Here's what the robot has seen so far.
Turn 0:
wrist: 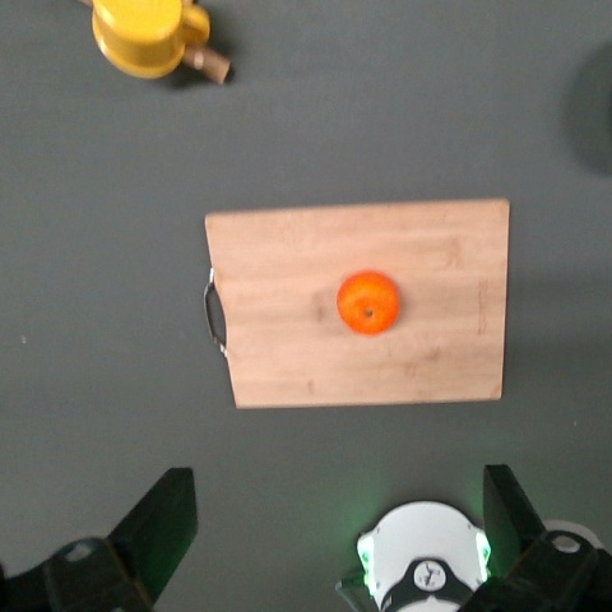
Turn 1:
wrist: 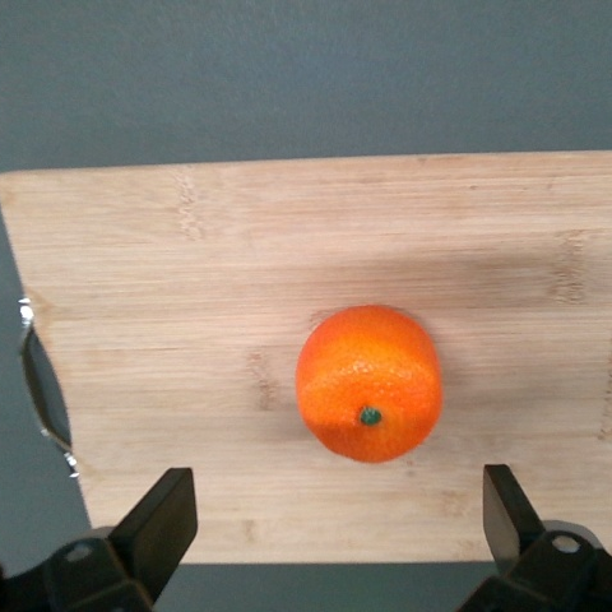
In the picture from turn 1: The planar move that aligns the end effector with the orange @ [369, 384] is 0.4 inches right and 1.1 inches up.
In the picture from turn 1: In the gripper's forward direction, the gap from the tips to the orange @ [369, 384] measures 1.7 inches.
